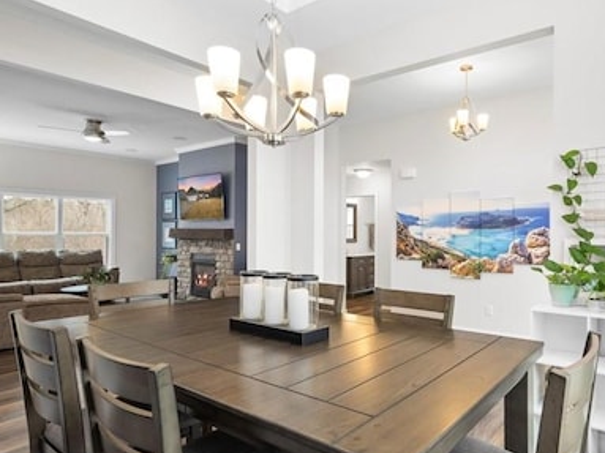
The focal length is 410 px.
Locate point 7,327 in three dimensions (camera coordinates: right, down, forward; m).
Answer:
(-2.97, 1.06, 4.88)

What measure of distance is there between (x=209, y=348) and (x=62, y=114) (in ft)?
18.2

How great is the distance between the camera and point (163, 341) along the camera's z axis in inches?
67.4

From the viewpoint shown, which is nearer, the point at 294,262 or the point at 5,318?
the point at 294,262

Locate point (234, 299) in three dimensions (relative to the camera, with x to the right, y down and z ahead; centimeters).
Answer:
(-40, 47, 273)

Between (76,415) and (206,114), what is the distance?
4.63 ft

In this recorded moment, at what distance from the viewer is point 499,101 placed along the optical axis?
4.44 metres

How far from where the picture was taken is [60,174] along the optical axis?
8273mm

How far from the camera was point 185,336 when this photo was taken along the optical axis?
177 centimetres

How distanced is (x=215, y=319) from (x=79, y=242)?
292 inches

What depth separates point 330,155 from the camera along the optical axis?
19.7 ft

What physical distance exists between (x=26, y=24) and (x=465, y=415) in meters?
4.25

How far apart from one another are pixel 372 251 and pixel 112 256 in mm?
5138

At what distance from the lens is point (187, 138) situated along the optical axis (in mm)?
6940

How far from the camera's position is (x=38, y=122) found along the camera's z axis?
649 centimetres

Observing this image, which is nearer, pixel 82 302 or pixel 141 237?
pixel 82 302

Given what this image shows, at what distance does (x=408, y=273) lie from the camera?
5.30 meters

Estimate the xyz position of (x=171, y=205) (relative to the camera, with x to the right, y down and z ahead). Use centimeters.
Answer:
(-251, -41, 890)

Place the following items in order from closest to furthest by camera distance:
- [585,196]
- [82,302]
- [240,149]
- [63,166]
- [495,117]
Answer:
[585,196] < [495,117] < [82,302] < [240,149] < [63,166]

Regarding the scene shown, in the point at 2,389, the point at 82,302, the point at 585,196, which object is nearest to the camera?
the point at 585,196

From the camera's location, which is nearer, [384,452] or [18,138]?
[384,452]

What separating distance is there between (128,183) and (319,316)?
7828 mm

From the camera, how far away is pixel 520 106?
4272mm
